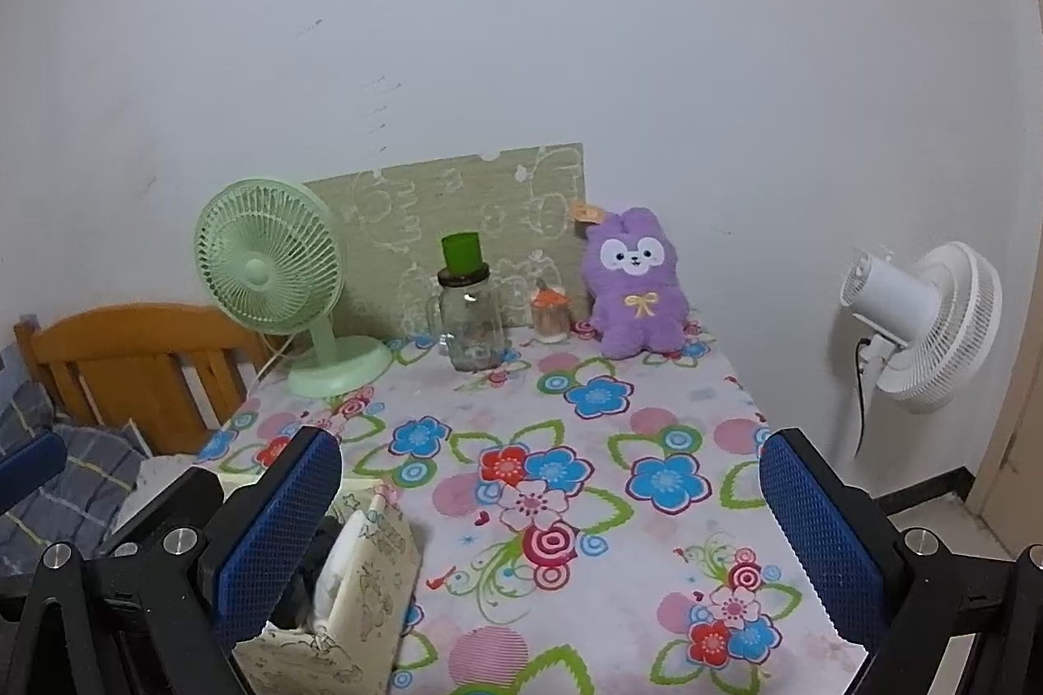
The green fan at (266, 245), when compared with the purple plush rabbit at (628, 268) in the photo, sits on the left.
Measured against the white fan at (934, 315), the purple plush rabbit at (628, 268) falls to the left in the image.
